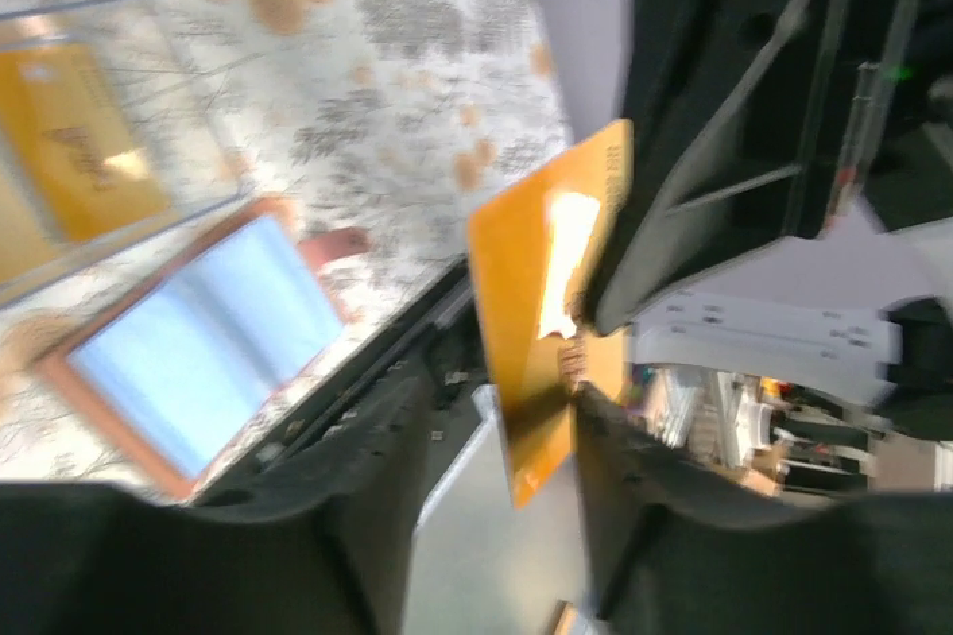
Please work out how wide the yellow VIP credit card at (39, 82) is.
5.3 centimeters.

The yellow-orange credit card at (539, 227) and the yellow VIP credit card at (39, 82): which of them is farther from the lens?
The yellow VIP credit card.

